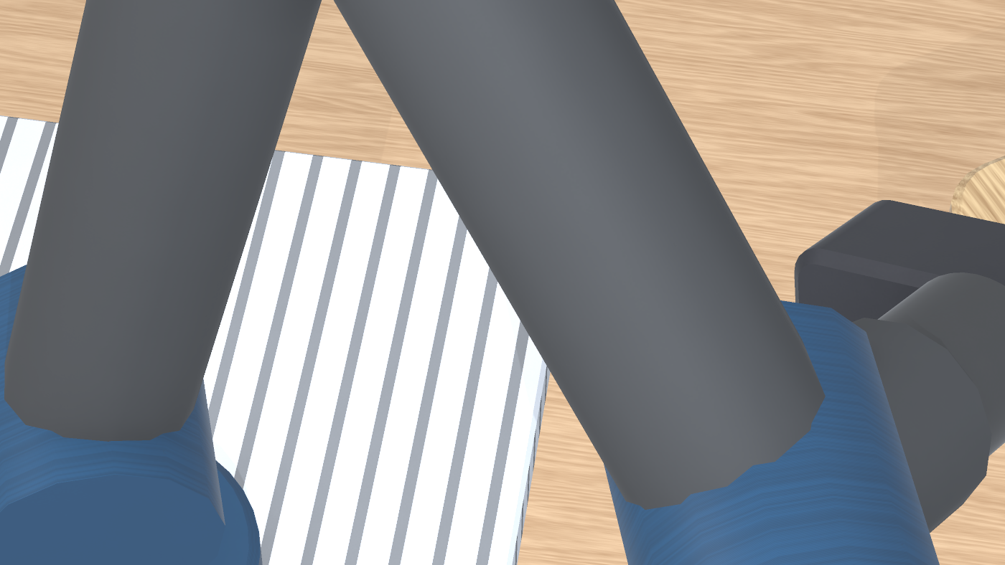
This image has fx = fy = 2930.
<question>Which one's nearer, point 698,148 or point 548,251?
A) point 548,251 B) point 698,148</question>
<answer>A) point 548,251</answer>
<question>What's the depth of point 189,491 in this frame?
A) 974 millimeters B) 234 millimeters C) 477 millimeters D) 115 millimeters</question>
<answer>A) 974 millimeters</answer>
<question>depth from camera for point 979,443
A) 178 millimeters B) 858 millimeters C) 1883 millimeters D) 391 millimeters</question>
<answer>B) 858 millimeters</answer>
<question>Tell me the distance from the viewpoint to point 957,560.
A) 307 millimeters B) 2197 millimeters C) 1139 millimeters D) 591 millimeters</question>
<answer>B) 2197 millimeters</answer>
<question>Give me the range from the camera to point 110,511.
A) 603 millimeters B) 374 millimeters C) 975 millimeters</question>
<answer>C) 975 millimeters</answer>
<question>Say the depth of point 35,171.
A) 672 millimeters B) 4101 millimeters C) 2244 millimeters D) 1228 millimeters</question>
<answer>D) 1228 millimeters</answer>
<question>Quick check: how far is point 698,148 from point 35,171?
A) 4068 millimeters B) 7318 millimeters C) 2262 millimeters D) 1257 millimeters</question>
<answer>D) 1257 millimeters</answer>
<question>Distance between point 957,560 and point 189,491 please
A) 612 millimeters B) 1309 millimeters</question>
<answer>B) 1309 millimeters</answer>
